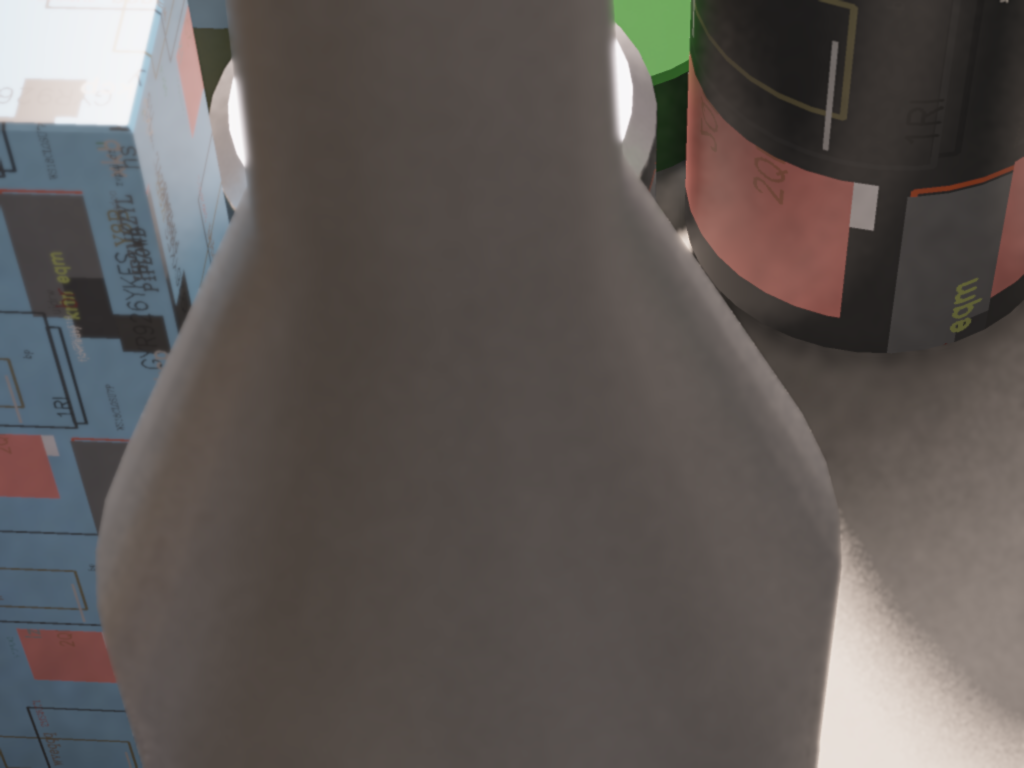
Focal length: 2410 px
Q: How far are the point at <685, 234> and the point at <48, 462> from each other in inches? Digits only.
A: 7.6
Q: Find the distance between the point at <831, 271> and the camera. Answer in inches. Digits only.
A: 18.7
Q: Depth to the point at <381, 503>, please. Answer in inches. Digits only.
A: 8.1
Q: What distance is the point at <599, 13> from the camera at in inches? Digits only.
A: 7.2
